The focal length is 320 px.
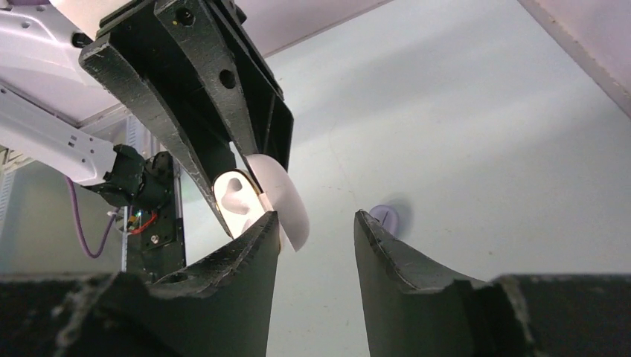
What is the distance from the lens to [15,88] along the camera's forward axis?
696mm

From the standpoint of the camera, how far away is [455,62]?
1.808 feet

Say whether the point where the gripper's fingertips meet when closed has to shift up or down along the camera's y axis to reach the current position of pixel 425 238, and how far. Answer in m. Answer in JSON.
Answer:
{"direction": "down", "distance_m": 0.065}

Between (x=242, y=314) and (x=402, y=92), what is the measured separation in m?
0.54

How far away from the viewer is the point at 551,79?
489mm

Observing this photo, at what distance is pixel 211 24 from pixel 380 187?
389mm

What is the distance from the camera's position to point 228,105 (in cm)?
16.7

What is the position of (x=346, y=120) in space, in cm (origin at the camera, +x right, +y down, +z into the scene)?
(5.0, -10.4, 56.8)

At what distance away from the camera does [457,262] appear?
0.42 metres

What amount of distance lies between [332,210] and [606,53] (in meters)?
0.46

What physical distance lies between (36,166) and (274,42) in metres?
0.67

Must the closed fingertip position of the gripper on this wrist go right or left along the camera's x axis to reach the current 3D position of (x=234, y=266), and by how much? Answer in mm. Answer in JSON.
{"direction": "left", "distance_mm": 21}

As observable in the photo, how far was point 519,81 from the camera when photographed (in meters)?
0.50

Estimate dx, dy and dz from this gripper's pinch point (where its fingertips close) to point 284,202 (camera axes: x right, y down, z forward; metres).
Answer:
(-0.015, -0.006, 0.001)

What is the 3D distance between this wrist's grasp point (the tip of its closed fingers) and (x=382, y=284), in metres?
0.06

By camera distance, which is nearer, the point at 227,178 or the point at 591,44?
the point at 227,178

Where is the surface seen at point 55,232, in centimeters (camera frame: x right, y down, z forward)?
(-55.8, 11.2, 67.3)

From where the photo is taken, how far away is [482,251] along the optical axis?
0.42 meters

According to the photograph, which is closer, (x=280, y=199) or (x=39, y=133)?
(x=280, y=199)

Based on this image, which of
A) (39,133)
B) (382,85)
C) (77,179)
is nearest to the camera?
(39,133)

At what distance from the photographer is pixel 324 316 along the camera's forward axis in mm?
448

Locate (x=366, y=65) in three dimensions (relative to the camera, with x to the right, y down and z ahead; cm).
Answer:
(9.1, -21.6, 60.4)

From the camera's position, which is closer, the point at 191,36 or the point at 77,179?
the point at 191,36

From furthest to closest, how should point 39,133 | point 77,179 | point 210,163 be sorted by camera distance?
point 77,179 > point 39,133 > point 210,163

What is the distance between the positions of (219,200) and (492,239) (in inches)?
15.38

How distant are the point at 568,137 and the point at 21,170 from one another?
3.791 feet

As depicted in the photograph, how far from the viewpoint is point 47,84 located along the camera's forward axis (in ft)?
2.32
